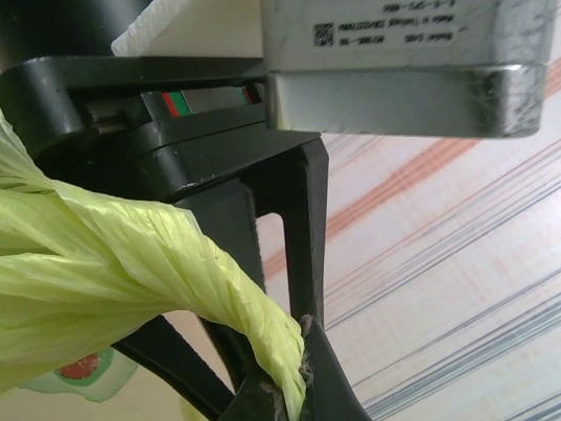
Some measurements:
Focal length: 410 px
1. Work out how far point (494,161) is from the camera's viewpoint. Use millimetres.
586
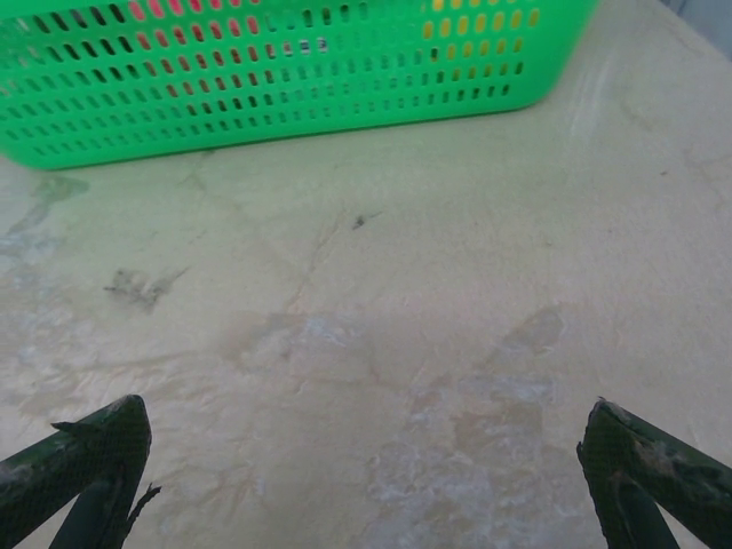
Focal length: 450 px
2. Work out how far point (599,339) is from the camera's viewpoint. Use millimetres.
159
